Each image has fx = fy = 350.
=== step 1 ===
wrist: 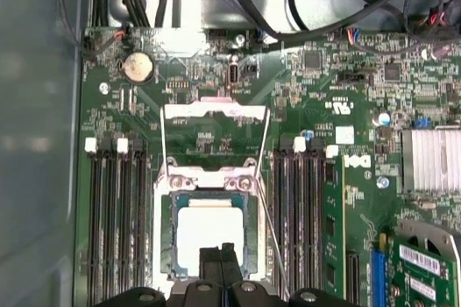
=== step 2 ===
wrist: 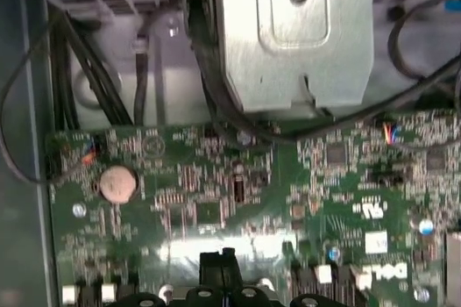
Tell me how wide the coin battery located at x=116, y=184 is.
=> 2.0 centimeters
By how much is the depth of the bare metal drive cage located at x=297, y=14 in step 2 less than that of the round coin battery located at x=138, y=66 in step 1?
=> 12.9 centimeters
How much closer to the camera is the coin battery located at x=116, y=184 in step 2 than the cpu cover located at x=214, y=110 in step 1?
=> 5.4 centimeters
